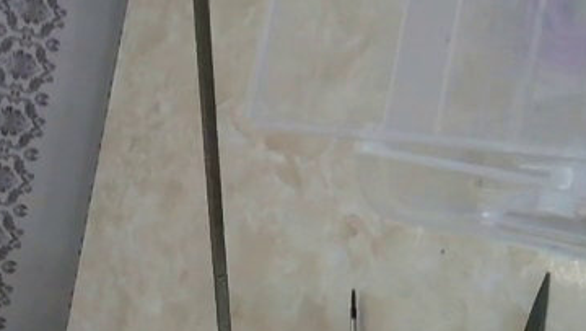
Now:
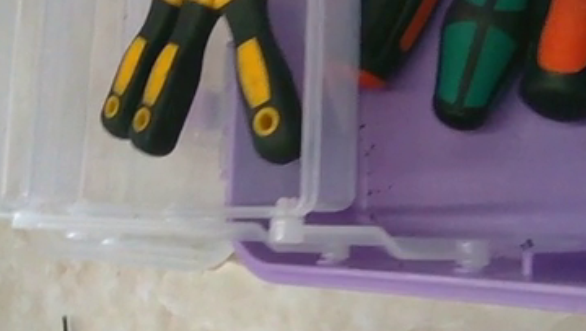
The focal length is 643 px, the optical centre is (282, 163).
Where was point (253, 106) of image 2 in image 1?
moved
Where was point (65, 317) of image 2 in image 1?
[354, 291]
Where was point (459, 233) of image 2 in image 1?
out of view
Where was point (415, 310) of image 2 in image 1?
out of view
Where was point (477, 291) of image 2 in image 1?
out of view
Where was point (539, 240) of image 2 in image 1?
out of view
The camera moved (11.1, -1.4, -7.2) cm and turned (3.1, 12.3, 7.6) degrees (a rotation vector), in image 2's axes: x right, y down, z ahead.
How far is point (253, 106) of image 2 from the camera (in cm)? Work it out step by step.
In image 1: it moved, so can't triangulate
Estimated depth ~ 19.3 cm
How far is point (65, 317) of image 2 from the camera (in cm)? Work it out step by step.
In image 1: (354, 291)
Lens distortion: small
Corrected for the turn = (354, 291) rotated by (-3.1, -12.3, -7.6) degrees = (235, 325)
Shift in x = 235 - 65 = 170 px
Pixels from centre = 235 - 282 = -47 px
Depth = (focal length * move right - pixels from centre * move ahead) / shift = (643 * 11.1 - (-47) * (-7.2)) / 170 = (7137.3 - 338.4) / 170 = 6798.9 / 170 = 40.0 cm
